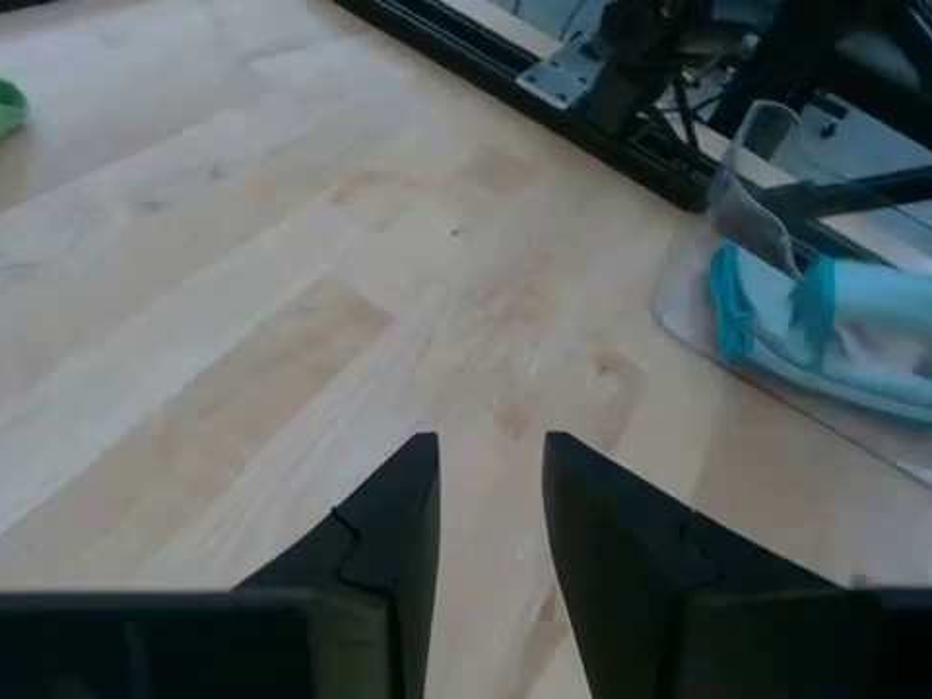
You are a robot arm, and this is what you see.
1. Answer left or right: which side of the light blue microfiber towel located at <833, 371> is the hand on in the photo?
left
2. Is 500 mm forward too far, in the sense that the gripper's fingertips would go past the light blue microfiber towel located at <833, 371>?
yes
